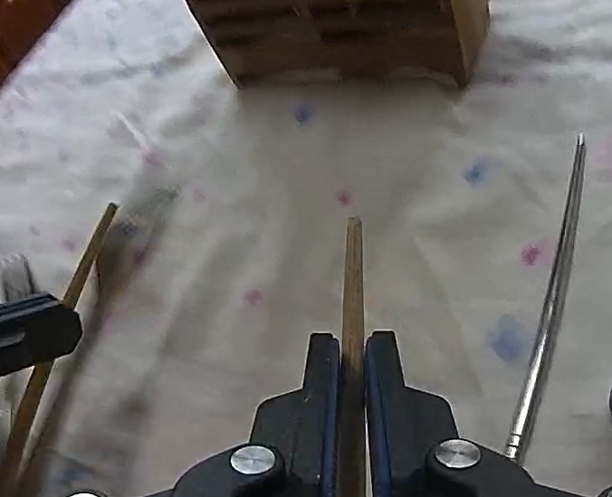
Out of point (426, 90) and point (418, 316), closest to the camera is point (418, 316).
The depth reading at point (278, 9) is 10.0 inches.
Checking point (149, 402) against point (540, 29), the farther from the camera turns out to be point (540, 29).
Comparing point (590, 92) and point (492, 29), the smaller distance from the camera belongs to point (590, 92).
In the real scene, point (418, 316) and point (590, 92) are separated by 5.0 inches, point to point.
